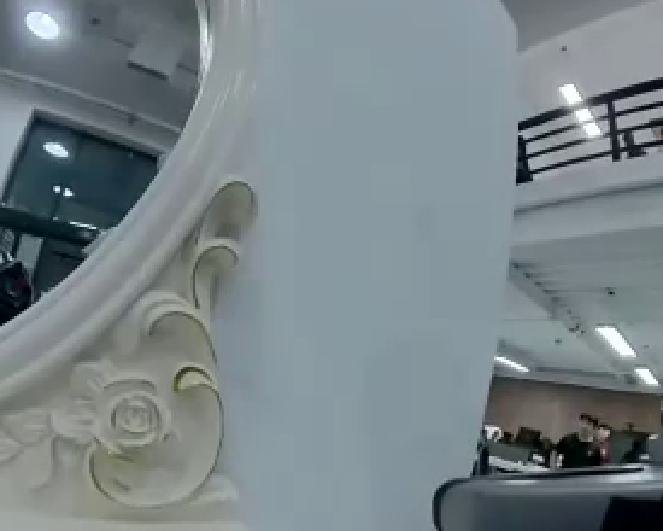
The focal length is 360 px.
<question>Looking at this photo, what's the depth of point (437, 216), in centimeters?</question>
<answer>Roughly 58.5 centimeters</answer>
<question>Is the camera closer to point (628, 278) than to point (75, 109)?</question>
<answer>Yes</answer>
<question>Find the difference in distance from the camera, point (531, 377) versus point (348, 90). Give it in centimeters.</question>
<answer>Roughly 446.0 centimeters</answer>
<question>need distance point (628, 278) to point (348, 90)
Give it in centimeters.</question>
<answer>Roughly 414.9 centimeters</answer>
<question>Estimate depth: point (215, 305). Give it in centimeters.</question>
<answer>Roughly 36.2 centimeters</answer>
